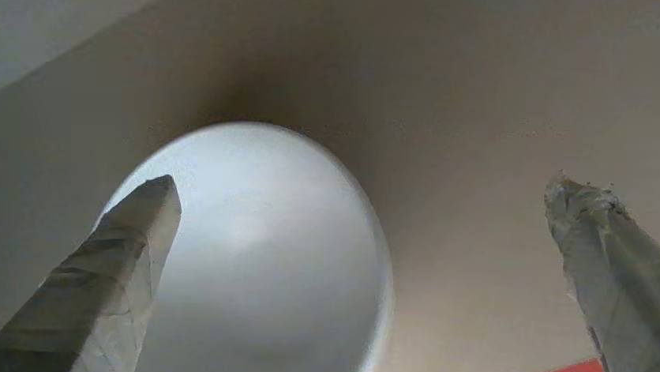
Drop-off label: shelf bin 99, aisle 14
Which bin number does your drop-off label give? The label gives bin number 99.
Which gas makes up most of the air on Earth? Nitrogen
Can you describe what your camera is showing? My two gripper fingers, wrapped in greyish tape, reach in from the sides over a plain brownish surface with a round white dish on it and a bit of red at the lower right edge.
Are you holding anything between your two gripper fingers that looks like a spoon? No, there is no spoon between my gripper fingers.
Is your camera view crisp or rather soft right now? The view is rather soft, with little fine detail showing.
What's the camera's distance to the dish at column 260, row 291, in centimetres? 20.5 cm
